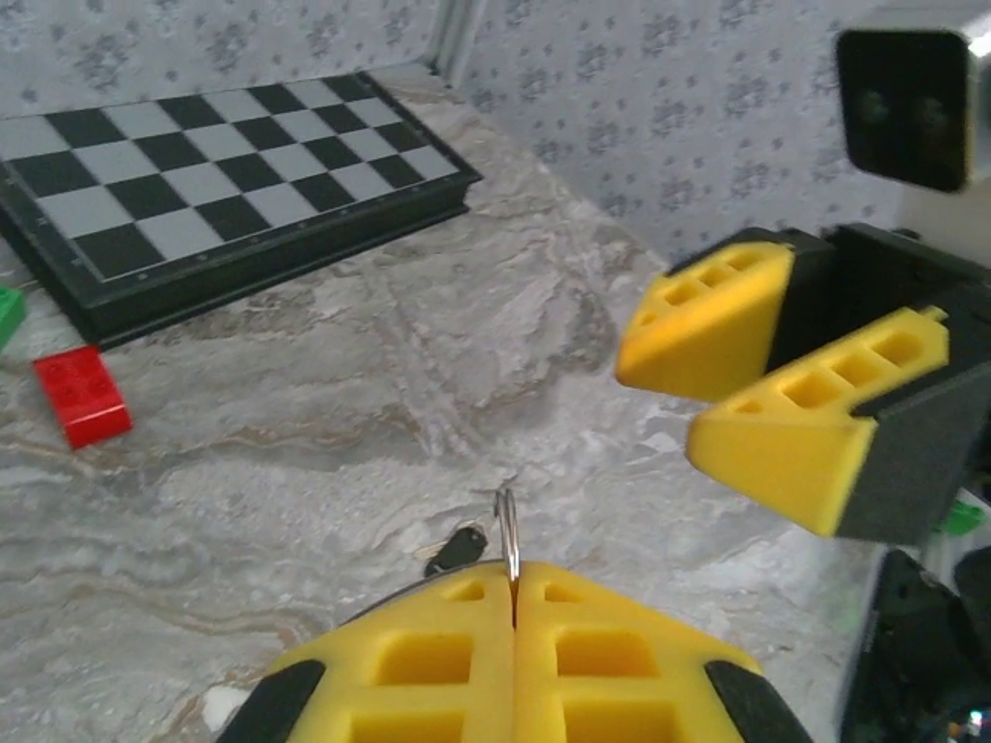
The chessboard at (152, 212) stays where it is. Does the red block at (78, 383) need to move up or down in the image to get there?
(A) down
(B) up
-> B
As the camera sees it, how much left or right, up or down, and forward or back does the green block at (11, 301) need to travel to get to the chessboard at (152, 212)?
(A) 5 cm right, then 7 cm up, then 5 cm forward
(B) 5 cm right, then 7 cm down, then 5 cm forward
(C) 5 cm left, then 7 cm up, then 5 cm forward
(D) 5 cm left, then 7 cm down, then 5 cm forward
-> A
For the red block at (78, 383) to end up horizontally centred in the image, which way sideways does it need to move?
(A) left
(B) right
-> B
